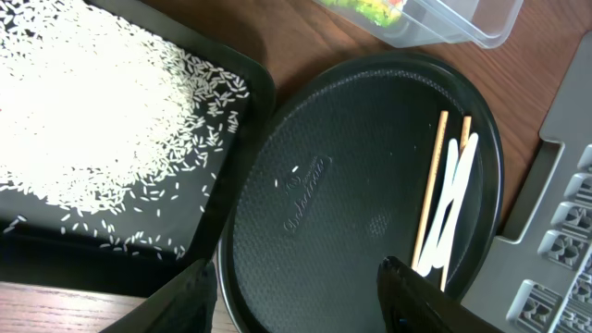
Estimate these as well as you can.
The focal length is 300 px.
Q: From the camera, how far is the rice tray at (211, 171)?
A: roughly 25.0 cm
Q: Depth of pixel (233, 154) from the viewer?
A: roughly 25.3 cm
Q: camera to pixel (43, 88) distance pls
A: roughly 19.6 cm
Q: Which has the lower depth value, pixel (118, 283) or pixel (372, 228)?
A: pixel (118, 283)
Q: Estimate depth: pixel (464, 67).
A: roughly 34.1 cm
